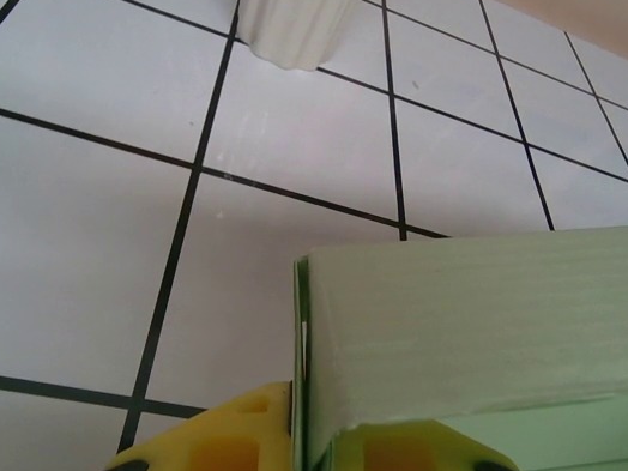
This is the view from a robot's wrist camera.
Query: The spot at (428,186) vs the spot at (159,354): is the first one farther from the camera?
Result: yes
Query: how far away is the spot at (610,434) from the camera in this shot
No need to be exact.
Result: The depth is 0.15 metres.
Query: Tell me the distance from the camera to the spot at (463,181). No need to be exact.
Result: The spot at (463,181) sits about 0.27 metres away.
Query: Depth reading at the spot at (568,400)? No need to be exact.
Result: That's 0.06 metres.
Query: I need the actual distance from the spot at (428,186) to the spot at (466,344), not the on-screen one. No need to be exact.
Result: Straight line: 0.20 metres.
Query: How far is the spot at (466,344) from me, looking through this camera? No need to be exact.
Result: It's roughly 0.07 metres from the lens.
Query: What's the depth of the spot at (414,313) in this frame? No need to be exact.
Result: Somewhere near 0.07 metres.
